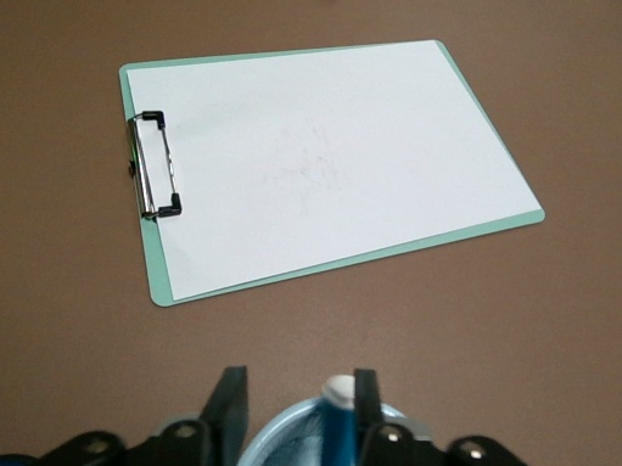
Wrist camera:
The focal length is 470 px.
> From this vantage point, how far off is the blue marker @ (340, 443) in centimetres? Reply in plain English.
The depth of the blue marker @ (340, 443) is 18 centimeters.
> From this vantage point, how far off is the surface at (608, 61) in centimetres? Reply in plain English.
The depth of the surface at (608, 61) is 50 centimeters.
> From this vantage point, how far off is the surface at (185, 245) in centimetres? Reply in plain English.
The depth of the surface at (185, 245) is 32 centimeters.
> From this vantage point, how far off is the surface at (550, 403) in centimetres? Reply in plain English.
The depth of the surface at (550, 403) is 30 centimeters.
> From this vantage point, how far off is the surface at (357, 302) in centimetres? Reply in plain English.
The depth of the surface at (357, 302) is 32 centimeters.
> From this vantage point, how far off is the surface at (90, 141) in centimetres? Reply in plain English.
The depth of the surface at (90, 141) is 36 centimeters.
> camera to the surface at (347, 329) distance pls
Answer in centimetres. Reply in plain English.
The distance from the camera to the surface at (347, 329) is 31 centimeters.
